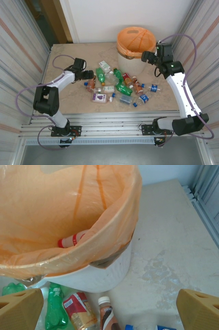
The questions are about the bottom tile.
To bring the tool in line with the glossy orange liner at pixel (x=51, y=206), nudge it left.
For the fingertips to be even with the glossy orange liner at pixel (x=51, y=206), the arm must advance 29.5 cm.
